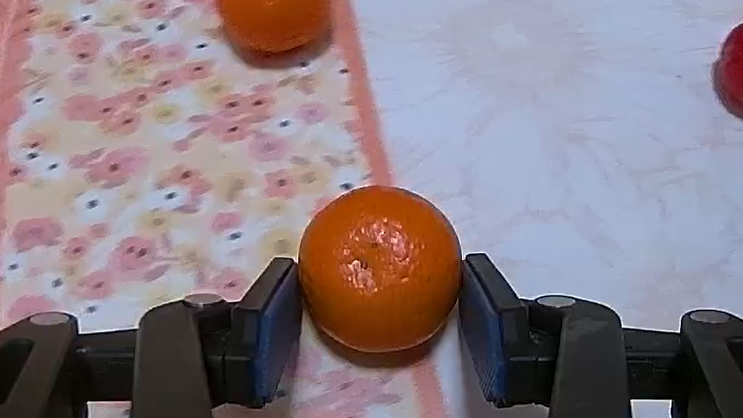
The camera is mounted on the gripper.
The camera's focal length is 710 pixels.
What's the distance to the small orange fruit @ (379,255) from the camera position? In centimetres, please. 14.0 cm
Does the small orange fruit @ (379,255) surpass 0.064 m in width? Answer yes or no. No
